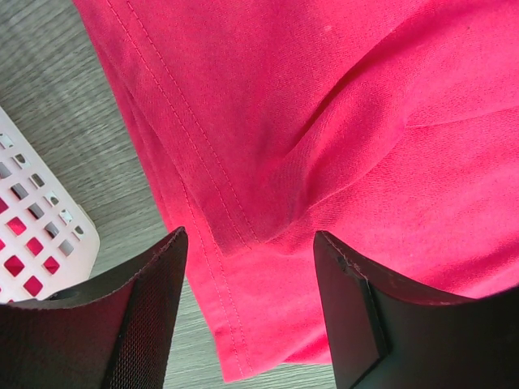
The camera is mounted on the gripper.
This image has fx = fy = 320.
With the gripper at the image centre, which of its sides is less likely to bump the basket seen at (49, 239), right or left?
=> right
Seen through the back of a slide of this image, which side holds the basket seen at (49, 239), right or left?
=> right
